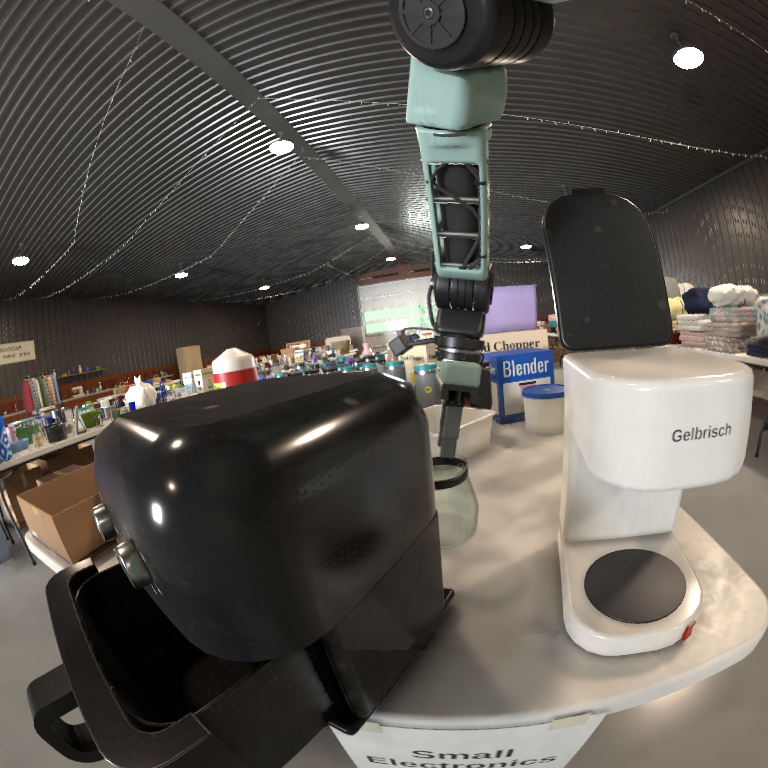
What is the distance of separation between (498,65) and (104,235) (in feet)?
26.176

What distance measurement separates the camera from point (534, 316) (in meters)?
1.392

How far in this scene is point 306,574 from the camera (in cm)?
16.3

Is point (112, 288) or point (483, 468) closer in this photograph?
point (483, 468)

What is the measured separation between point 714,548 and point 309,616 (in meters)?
0.560

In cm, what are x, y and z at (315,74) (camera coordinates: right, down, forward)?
(-82.4, -372.2, 281.9)

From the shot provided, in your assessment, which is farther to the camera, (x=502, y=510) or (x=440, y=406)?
(x=440, y=406)

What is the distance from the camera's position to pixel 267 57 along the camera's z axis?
2.376m

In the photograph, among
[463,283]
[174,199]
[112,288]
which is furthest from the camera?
[112,288]

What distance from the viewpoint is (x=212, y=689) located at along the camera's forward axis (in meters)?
0.211

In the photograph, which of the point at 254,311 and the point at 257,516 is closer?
the point at 257,516

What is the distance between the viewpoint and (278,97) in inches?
126.24

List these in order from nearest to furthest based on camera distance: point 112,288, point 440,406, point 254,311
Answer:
point 440,406 < point 112,288 < point 254,311

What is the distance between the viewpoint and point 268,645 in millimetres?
145

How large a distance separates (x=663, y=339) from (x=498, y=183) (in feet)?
25.026

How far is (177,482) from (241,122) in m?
5.446

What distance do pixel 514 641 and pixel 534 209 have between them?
9674mm

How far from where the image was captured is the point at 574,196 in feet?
1.299

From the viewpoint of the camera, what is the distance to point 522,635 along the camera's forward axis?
11.42 inches

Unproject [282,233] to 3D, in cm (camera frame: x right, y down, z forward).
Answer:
(-281.4, -417.3, 849.4)

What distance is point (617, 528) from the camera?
14.06 inches

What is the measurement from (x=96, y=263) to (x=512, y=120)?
29.992 ft

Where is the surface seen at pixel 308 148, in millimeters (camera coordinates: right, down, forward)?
(-1283, -4002, 4708)
